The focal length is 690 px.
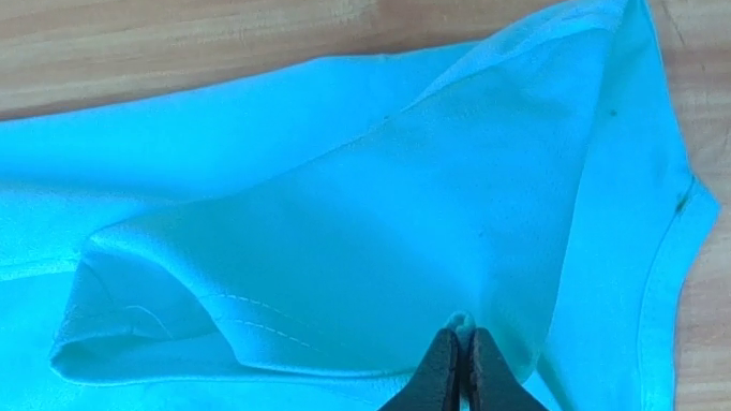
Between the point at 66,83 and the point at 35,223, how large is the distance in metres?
0.061

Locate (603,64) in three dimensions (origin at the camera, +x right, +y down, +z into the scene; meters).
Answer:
(0.086, -0.051, 0.242)

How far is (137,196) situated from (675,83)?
0.728 ft

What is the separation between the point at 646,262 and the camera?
25.5 cm

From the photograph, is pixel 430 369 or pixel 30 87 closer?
pixel 430 369

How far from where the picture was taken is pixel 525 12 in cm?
26.2

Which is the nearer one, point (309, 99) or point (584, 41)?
point (584, 41)

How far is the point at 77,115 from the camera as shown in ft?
1.022

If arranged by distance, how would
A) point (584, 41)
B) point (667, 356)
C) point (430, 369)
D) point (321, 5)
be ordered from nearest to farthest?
point (430, 369)
point (584, 41)
point (667, 356)
point (321, 5)

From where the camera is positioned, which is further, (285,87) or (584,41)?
(285,87)

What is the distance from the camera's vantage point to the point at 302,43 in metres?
0.286

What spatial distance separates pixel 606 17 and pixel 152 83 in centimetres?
18.3

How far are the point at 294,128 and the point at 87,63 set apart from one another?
0.093 m

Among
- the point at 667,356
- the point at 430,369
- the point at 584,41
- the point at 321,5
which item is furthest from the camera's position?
the point at 321,5

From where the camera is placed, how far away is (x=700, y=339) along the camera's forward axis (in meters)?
0.260

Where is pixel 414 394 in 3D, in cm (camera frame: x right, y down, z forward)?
(0.7, 2.8, 10.1)

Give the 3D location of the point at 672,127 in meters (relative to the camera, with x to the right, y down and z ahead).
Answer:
(0.115, -0.030, 0.248)

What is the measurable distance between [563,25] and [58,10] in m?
0.206

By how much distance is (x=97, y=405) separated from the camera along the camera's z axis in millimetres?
331

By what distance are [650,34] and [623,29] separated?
1.1cm

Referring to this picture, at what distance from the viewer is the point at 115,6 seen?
0.303 metres

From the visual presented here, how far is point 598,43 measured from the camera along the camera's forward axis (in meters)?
0.238

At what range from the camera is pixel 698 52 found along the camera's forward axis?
0.812 ft
